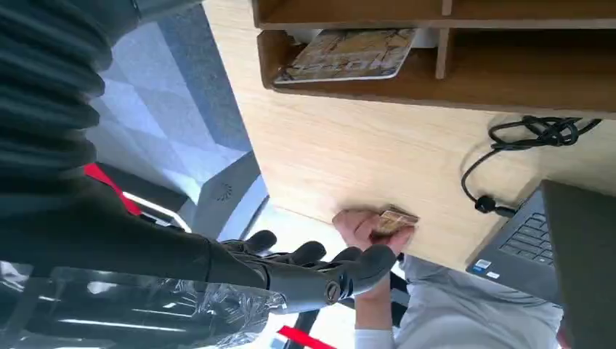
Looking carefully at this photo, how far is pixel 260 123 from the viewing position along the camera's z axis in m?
0.462

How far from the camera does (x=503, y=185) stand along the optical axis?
0.354m

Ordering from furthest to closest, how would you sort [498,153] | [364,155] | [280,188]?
[280,188] > [364,155] > [498,153]

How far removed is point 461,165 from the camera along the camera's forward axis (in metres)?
0.357

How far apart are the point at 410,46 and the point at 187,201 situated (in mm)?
3461

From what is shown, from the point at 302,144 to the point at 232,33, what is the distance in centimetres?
17.4

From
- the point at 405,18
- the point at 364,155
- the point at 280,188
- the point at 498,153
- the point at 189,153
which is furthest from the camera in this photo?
the point at 189,153

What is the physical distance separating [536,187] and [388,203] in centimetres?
19.9

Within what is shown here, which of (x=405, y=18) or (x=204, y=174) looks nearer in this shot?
(x=405, y=18)

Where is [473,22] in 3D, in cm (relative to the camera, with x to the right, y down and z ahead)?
(6.9, -6.5, 13.0)

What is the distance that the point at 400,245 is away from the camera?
520 mm

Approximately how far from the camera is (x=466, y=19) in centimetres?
13.1

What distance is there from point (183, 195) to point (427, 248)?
320.7cm

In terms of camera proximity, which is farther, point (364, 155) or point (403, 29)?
point (364, 155)

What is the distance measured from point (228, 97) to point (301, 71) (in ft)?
5.526

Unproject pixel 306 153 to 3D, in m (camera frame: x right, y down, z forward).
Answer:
(-0.004, -0.036, 0.472)

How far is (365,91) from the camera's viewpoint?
0.161 metres

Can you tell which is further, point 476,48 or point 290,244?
point 290,244

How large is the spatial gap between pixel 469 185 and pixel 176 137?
7.717ft

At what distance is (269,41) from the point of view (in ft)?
0.629

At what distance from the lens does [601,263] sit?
0.788 ft

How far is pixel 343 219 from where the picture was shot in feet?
1.747

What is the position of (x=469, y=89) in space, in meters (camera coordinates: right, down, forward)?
(0.075, -0.040, 0.145)
